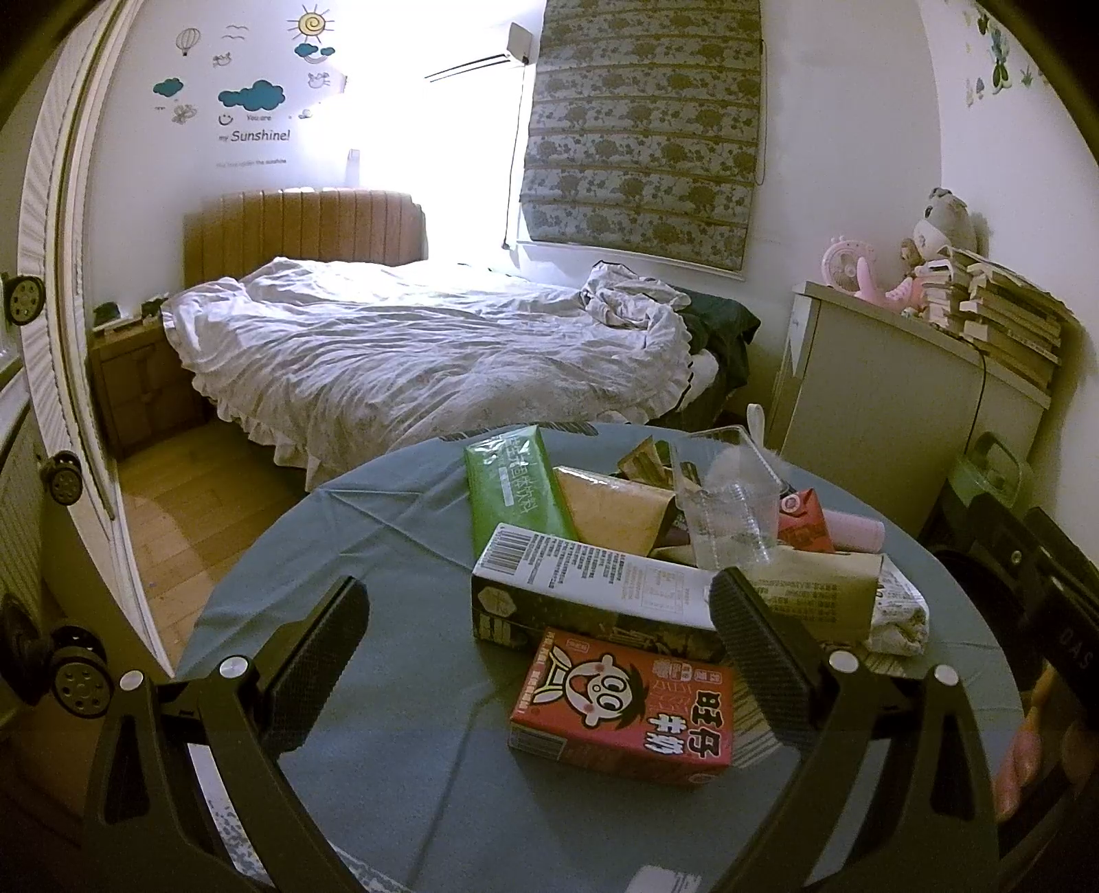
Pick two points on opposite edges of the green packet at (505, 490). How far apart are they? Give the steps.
Actual size ≈ 6.2 cm
Opposite edges: (469, 497), (558, 481)
Apparent size = √((558 - 469)² + (497 - 481)²) = 90 px
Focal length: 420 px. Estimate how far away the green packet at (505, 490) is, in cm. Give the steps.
Depth = focal length · actual size / apparent size = 420 · 6.2 / 90 = 28.9 cm
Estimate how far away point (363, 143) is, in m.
1.91
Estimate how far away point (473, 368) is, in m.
0.73
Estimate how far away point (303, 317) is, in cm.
126.2
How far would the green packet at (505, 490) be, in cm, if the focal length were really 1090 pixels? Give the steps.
Depth = focal length · actual size / apparent size = 1090 · 6.2 / 90 = 75.1 cm
